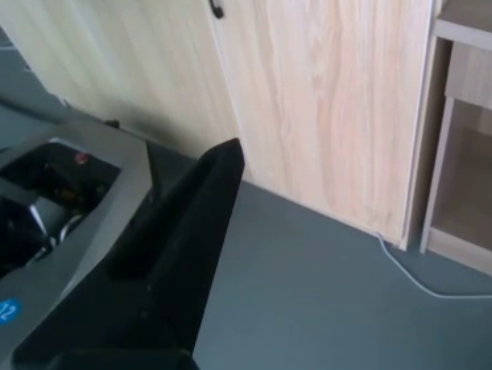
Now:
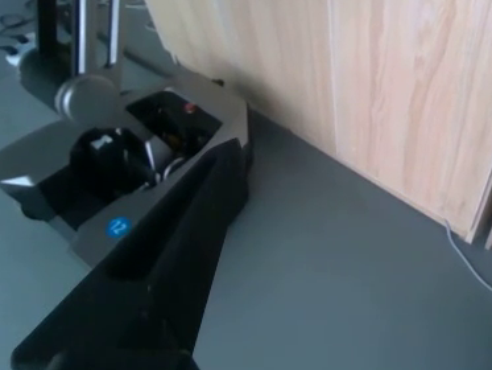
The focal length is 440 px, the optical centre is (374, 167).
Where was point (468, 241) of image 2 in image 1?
[403, 248]
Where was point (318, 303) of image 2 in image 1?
[256, 343]
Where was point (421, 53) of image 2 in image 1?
[317, 71]
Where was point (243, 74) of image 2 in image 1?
[140, 110]
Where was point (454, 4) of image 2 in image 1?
[339, 19]
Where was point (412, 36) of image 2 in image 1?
[304, 55]
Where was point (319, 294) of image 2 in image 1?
[256, 333]
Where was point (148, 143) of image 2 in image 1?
[33, 207]
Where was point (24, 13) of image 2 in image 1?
out of view
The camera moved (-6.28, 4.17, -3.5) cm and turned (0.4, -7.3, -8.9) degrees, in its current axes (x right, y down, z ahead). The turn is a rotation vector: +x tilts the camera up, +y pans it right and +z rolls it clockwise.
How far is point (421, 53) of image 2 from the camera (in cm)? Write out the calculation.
In image 1: (317, 71)
Lens distortion: small
Corrected for the turn = (317, 71) rotated by (-0.4, 7.3, 8.9) degrees = (388, 72)
Disparity in x = 388 − 421 = -33 px
Pixels from centre = 388 − 374 = 14 px
Depth = (focal length × move right − pixels from centre × move ahead) / disparity = (440 × (-6.28) − 14 × (-3.5)) / (-33) = (-2763.2 − (-49)) / (-33) = -2714.2 / (-33) = 82.2 cm
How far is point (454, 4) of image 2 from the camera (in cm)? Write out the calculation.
In image 1: (339, 19)
Lens distortion: small
Corrected for the turn = (339, 19) rotated by (-0.4, 7.3, 8.9) degrees = (418, 23)
Disparity in x = 418 − 454 = -36 px
Pixels from centre = 418 − 374 = 44 px
Depth = (focal length × move right − pixels from centre × move ahead) / disparity = (440 × (-6.28) − 44 × (-3.5)) / (-36) = (-2763.2 − (-154)) / (-36) = -2609.2 / (-36) = 72.5 cm
